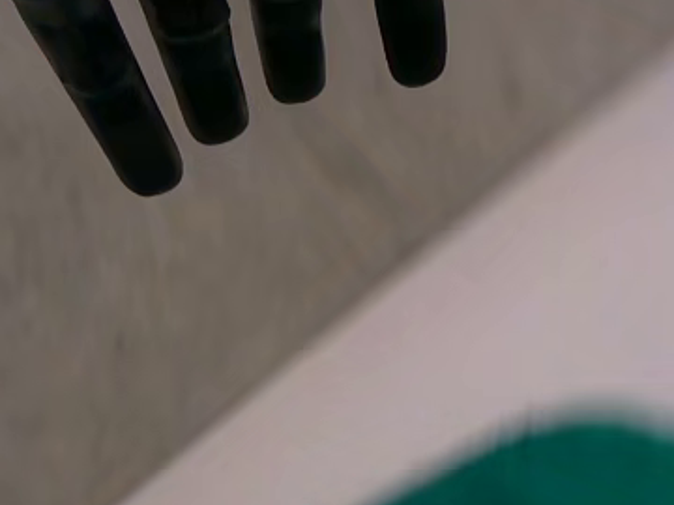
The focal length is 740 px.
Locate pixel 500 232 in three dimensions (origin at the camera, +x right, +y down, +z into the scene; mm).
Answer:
(138, -17, 612)

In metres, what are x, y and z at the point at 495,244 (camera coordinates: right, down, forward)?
(0.129, -0.007, 0.592)

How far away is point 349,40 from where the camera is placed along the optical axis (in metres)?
0.648

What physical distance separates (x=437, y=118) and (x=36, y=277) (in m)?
0.360

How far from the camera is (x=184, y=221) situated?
1.996ft

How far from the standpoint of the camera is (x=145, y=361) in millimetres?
602

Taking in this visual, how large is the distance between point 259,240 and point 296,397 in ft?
0.450

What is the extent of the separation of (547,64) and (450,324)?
332mm

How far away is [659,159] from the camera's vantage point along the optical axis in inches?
21.17

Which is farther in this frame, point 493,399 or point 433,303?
point 433,303

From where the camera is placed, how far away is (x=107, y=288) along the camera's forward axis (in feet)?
1.938

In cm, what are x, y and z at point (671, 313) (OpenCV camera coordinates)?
(17.9, 3.2, 37.5)

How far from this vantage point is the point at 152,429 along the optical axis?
605mm

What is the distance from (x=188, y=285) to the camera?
2.005ft

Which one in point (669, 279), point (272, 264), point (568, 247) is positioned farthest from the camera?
point (272, 264)

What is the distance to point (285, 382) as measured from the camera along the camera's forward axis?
2.015ft

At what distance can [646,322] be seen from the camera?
38.0cm

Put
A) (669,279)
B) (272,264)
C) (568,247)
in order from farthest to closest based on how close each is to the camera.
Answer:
(272,264), (568,247), (669,279)

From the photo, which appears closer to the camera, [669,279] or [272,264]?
[669,279]

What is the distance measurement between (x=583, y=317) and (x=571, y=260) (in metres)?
0.073

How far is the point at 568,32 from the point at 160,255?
44.3 cm

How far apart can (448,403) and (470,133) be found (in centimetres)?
33.2

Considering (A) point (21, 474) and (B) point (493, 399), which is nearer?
(B) point (493, 399)
